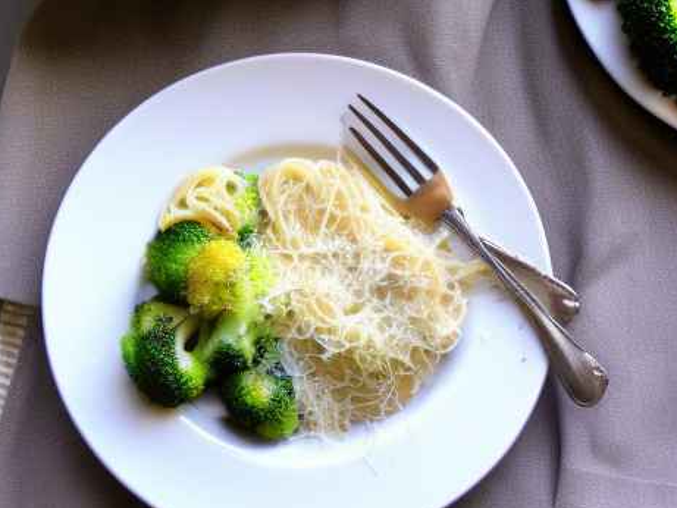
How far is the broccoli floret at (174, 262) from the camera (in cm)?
69.5
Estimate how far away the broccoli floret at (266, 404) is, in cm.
69.0
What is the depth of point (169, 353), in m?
0.682
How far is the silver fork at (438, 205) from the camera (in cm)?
70.6
